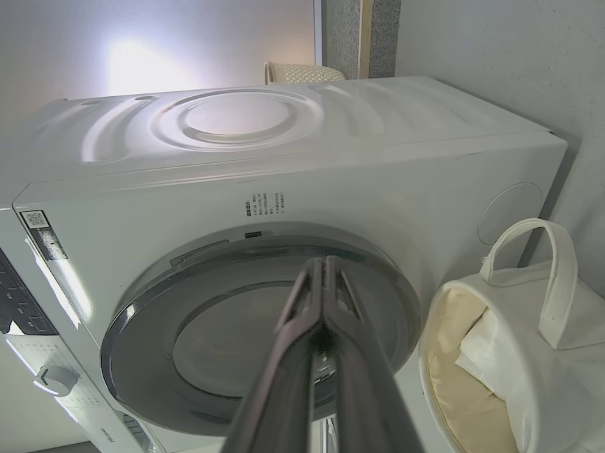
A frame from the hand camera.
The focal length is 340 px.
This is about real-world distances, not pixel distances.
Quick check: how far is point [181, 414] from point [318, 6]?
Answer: Around 48 in
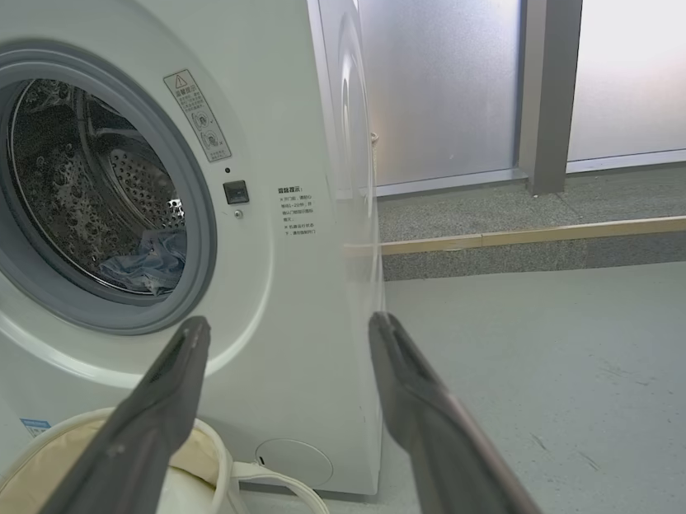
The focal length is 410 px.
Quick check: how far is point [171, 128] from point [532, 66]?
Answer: Around 42 in
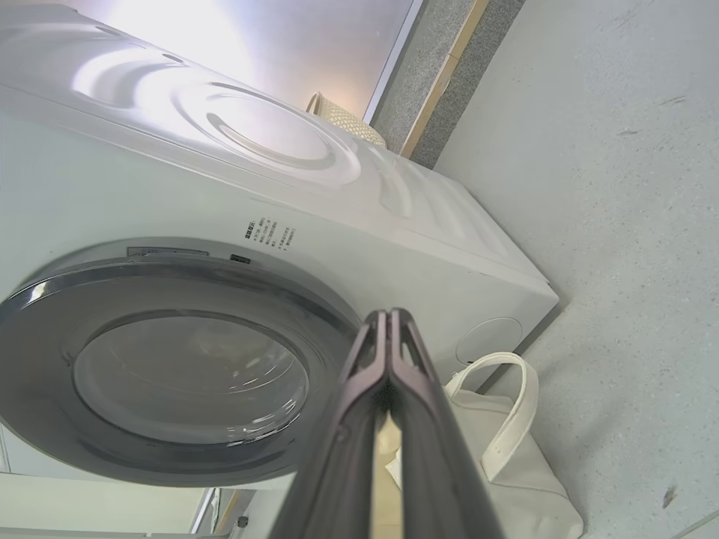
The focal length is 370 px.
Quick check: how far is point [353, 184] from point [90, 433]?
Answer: Around 20 in
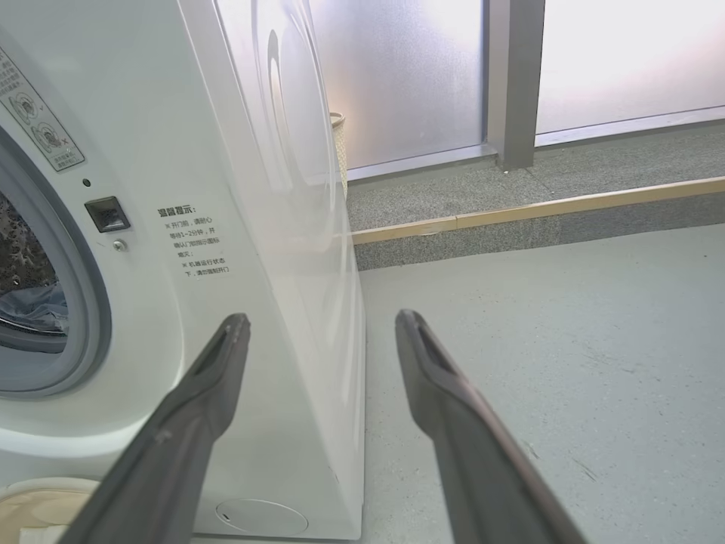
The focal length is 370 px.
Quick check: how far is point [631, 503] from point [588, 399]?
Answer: Around 6 in
